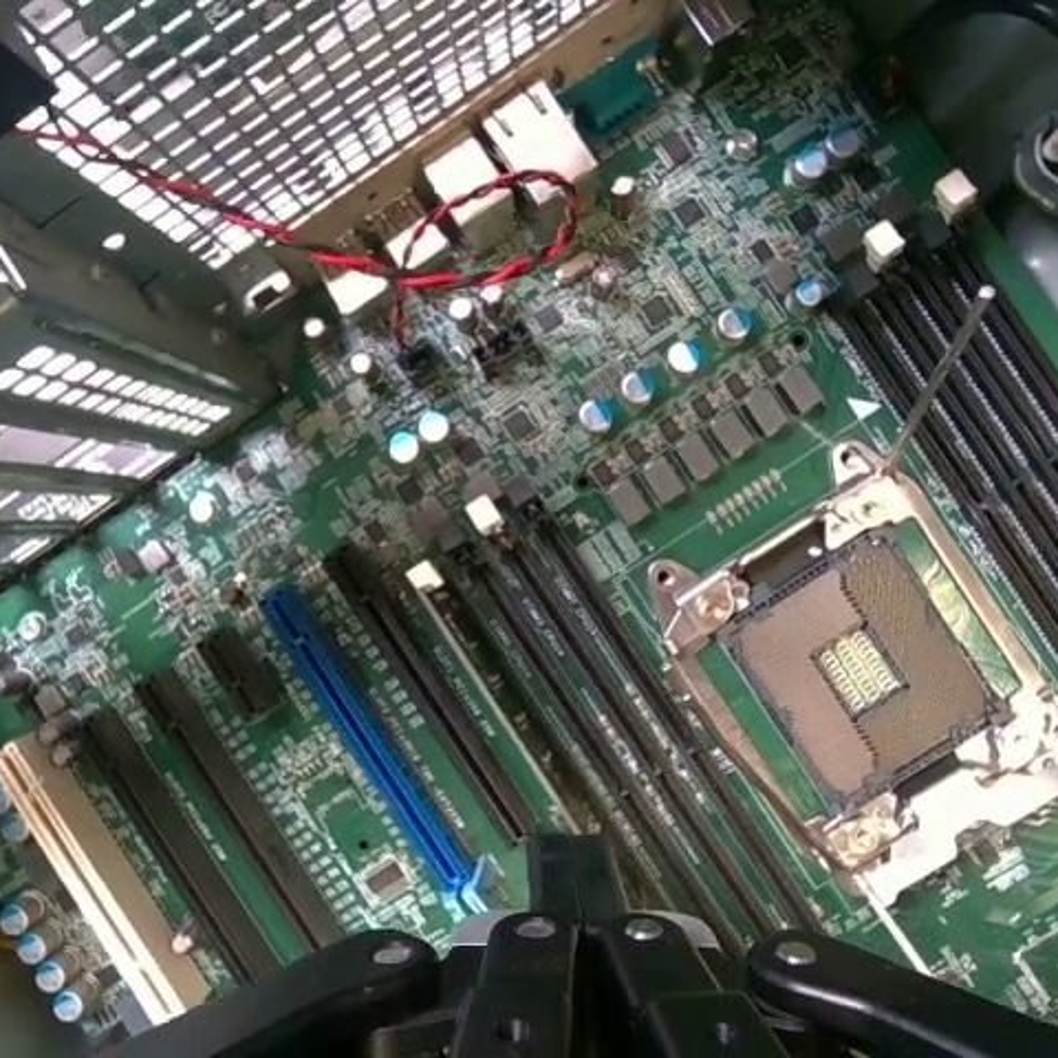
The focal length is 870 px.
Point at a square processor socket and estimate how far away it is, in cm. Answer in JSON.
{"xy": [849, 651], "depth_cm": 22.3}
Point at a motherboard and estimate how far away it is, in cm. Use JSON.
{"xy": [589, 560], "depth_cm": 22.8}
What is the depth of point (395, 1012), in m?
0.089
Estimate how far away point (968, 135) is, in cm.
21.2
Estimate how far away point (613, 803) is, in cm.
22.7
